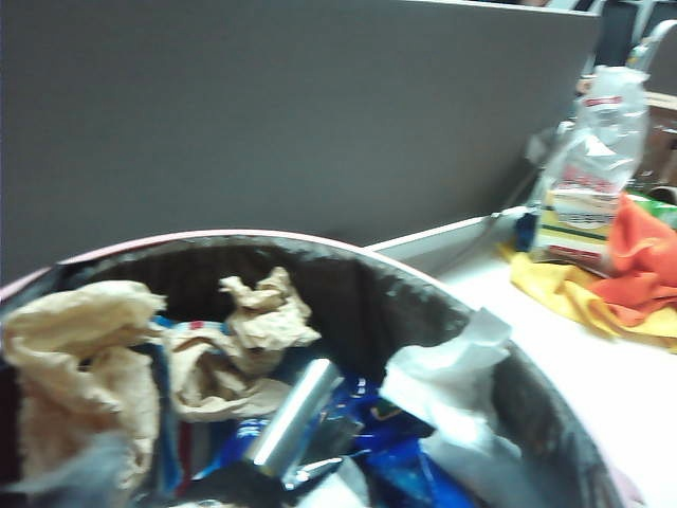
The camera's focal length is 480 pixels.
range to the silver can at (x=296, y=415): 17.2 cm
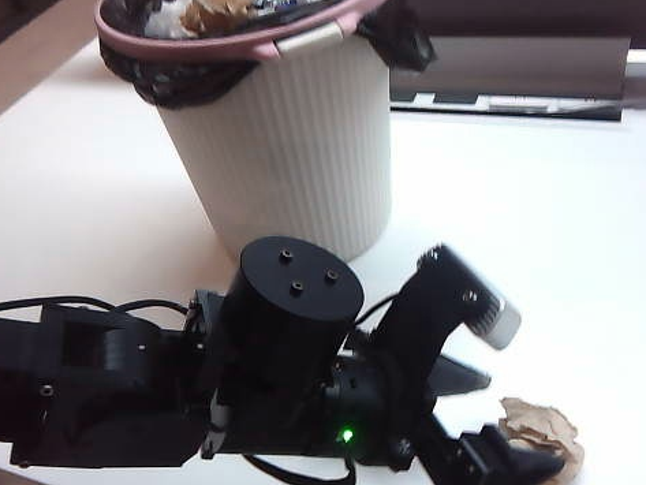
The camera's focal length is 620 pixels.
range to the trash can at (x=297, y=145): 49.3 cm
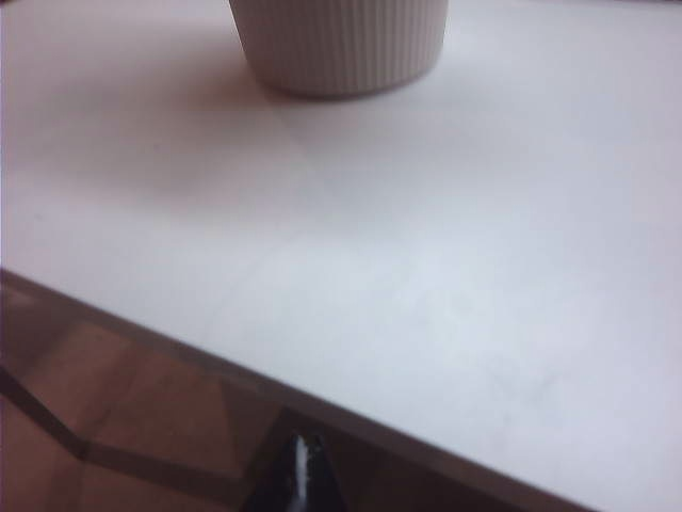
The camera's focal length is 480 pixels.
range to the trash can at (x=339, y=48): 38.7 cm
